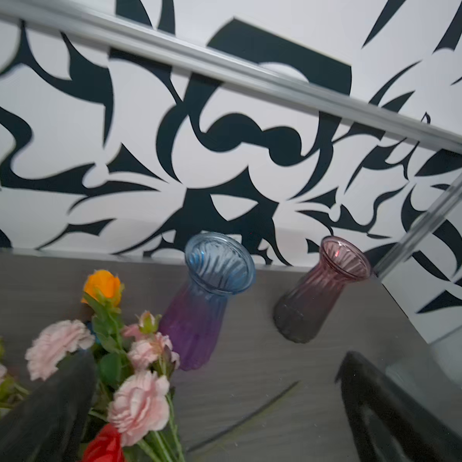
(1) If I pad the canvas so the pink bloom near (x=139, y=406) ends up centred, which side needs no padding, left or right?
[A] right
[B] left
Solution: A
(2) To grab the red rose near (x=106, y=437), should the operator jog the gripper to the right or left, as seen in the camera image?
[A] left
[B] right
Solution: A
